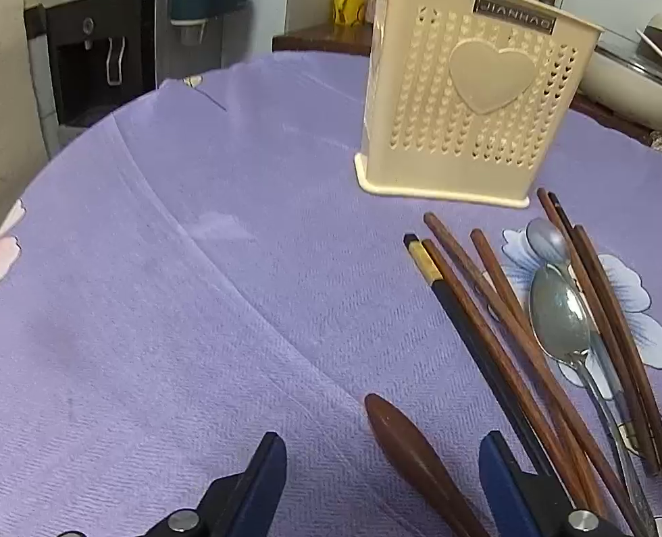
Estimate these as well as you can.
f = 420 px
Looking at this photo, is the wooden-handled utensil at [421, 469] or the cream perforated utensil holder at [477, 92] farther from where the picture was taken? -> cream perforated utensil holder
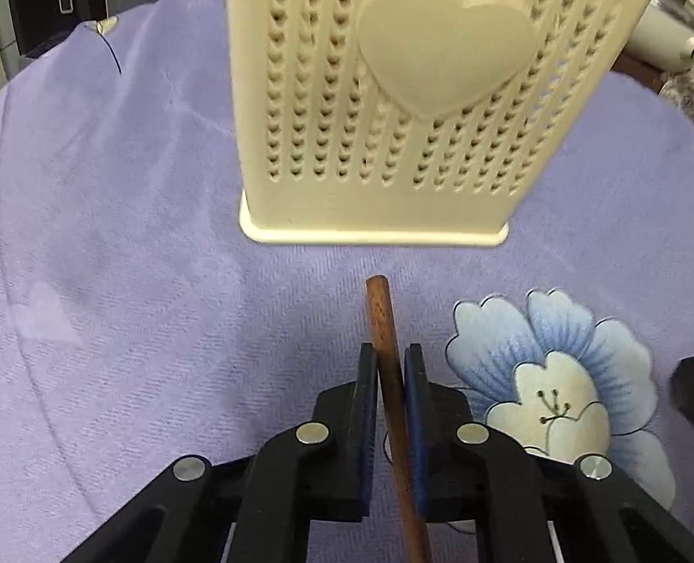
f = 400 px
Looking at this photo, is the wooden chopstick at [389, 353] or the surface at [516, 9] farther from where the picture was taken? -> wooden chopstick at [389, 353]
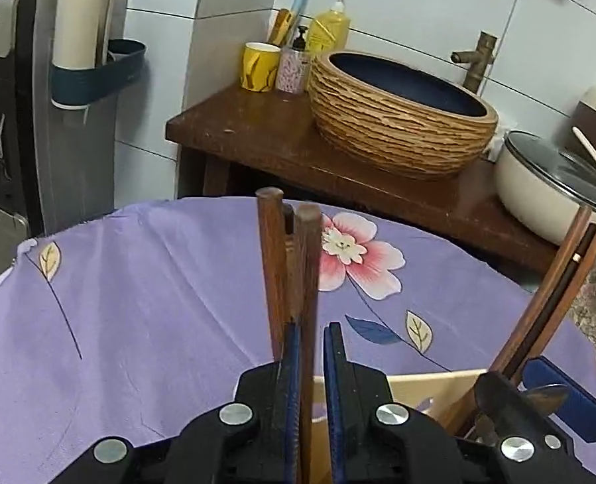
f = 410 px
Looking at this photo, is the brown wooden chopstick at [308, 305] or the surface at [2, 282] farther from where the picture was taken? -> surface at [2, 282]
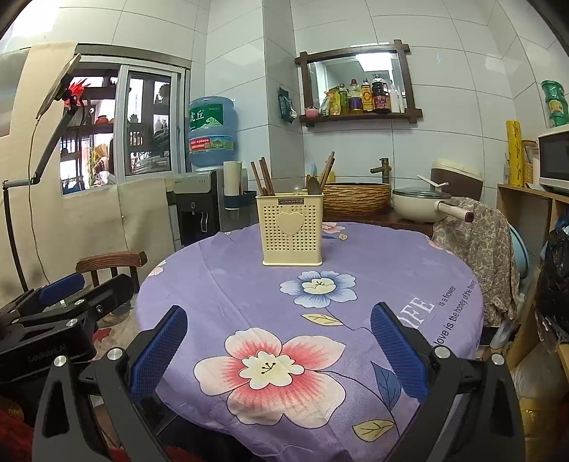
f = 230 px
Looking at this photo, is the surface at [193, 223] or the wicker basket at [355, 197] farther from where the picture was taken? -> surface at [193, 223]
